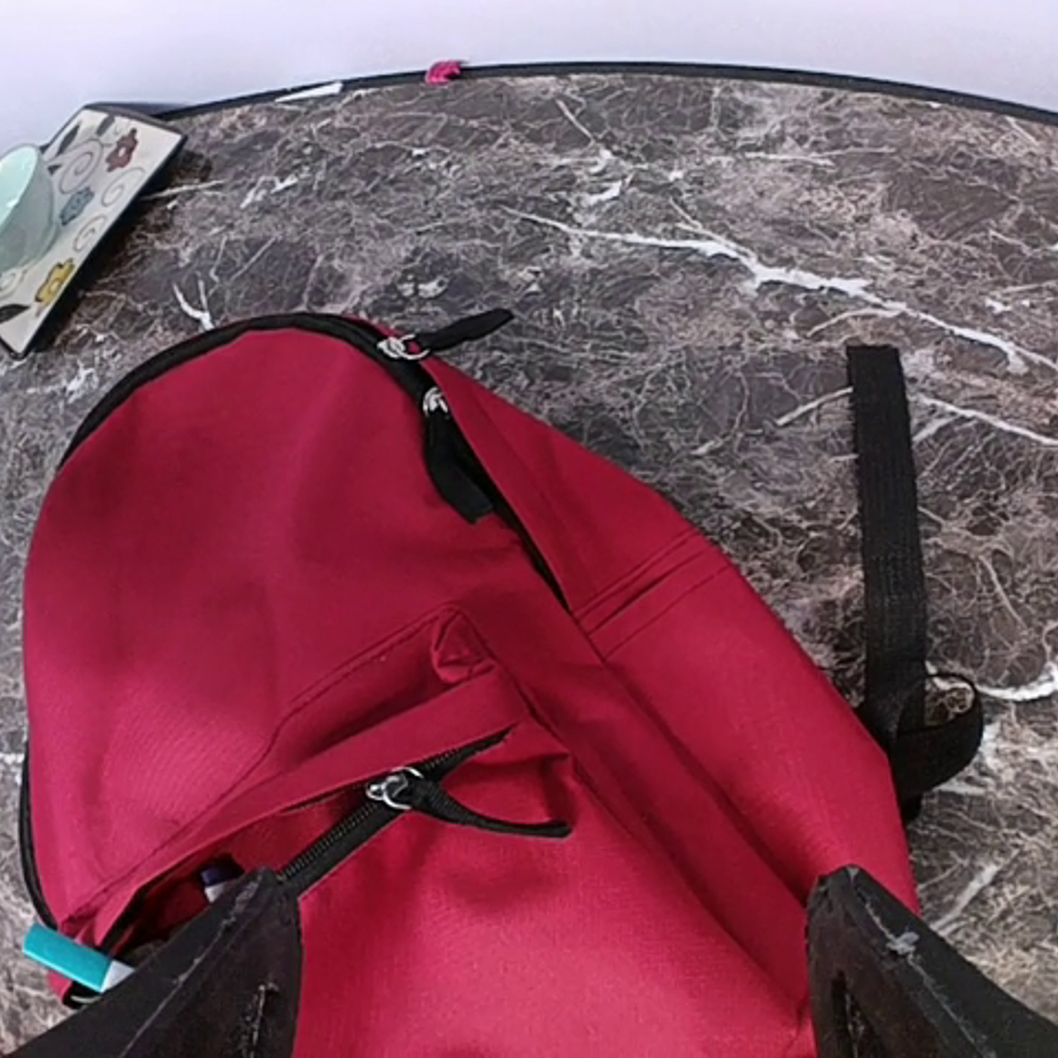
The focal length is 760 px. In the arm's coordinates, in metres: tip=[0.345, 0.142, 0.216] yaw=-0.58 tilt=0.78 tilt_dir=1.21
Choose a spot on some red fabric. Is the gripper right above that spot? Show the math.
Red fabric: pixel (265, 618)
Where the gripper would land: (647, 830)
Gap right in the image: about -0.126 m
Gap up in the image: about 0.068 m
Image right, in the arm's axes = (cos(yaw), sin(yaw)) = (cos(-0.58), sin(-0.58)) = (0.836, -0.548)
Image up, in the arm's axes = (-sin(yaw), cos(yaw)) = (0.548, 0.836)
Move = gap right * image right + gap up * image up = -0.126 * (0.836, -0.548) + 0.068 * (0.548, 0.836) = (-0.068, 0.126) m
Target = tip + move = (0.345, 0.142) + (-0.068, 0.126) = (0.277, 0.268) m
Length of the move = sqrt((-0.068)^2 + 0.126^2) = 0.143 m
Lined up (within 0.02 m)? 0.143 >= 0.02, so no
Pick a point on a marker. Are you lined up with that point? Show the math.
Marker: pixel (58, 953)
Where the gripper would land: (647, 830)
Gap right in the image: about -0.179 m
Gap up in the image: about -0.053 m
Image right, in the arm's axes = (cos(yaw), sin(yaw)) = (cos(-0.58), sin(-0.58)) = (0.836, -0.548)
Image up, in the arm's axes = (-sin(yaw), cos(yaw)) = (0.548, 0.836)
Move = gap right * image right + gap up * image up = -0.179 * (0.836, -0.548) + (-0.053) * (0.548, 0.836) = (-0.179, 0.054) m
Target = tip + move = (0.345, 0.142) + (-0.179, 0.054) = (0.166, 0.196) m
Length of the move = sqrt((-0.179)^2 + 0.054^2) = 0.187 m
Lined up (within 0.02 m)? 0.187 >= 0.02, so no
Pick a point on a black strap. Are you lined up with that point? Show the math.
Black strap: pixel (926, 754)
Where the gripper would land: (647, 830)
Gap right in the image: about 0.106 m
Gap up in the image: about 0.017 m
Image right, in the arm's axes = (cos(yaw), sin(yaw)) = (cos(-0.58), sin(-0.58)) = (0.836, -0.548)
Image up, in the arm's axes = (-sin(yaw), cos(yaw)) = (0.548, 0.836)
Move = gap right * image right + gap up * image up = 0.106 * (0.836, -0.548) + 0.017 * (0.548, 0.836) = (0.098, -0.044) m
Target = tip + move = (0.345, 0.142) + (0.098, -0.044) = (0.443, 0.098) m
Length of the move = sqrt(0.098^2 + (-0.044)^2) = 0.107 m
Lined up (within 0.02 m)? 0.107 >= 0.02, so no
